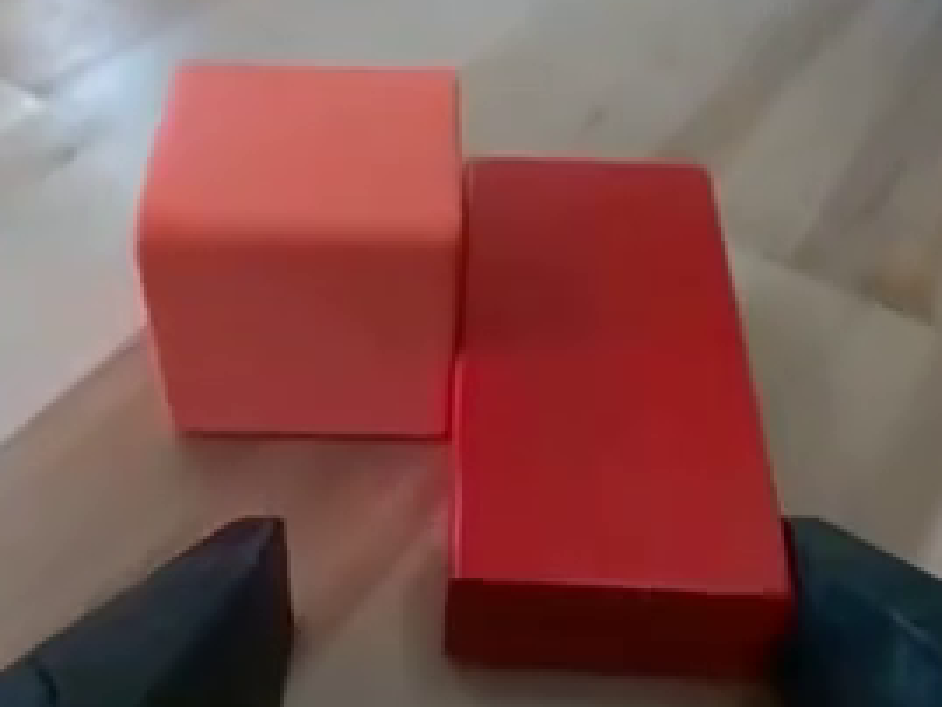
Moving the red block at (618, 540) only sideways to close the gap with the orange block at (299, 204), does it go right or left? left
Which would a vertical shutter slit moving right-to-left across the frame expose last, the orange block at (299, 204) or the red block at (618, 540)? the orange block
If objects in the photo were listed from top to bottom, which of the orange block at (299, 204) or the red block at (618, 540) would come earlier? the orange block
